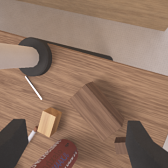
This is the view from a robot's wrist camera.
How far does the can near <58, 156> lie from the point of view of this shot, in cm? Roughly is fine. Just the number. 32
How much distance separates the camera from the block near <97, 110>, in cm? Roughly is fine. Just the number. 29
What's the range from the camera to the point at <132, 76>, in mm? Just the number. 313
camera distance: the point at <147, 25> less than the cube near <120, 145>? No.
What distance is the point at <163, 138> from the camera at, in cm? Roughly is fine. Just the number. 31
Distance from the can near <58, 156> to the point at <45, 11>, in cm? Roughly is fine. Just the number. 134
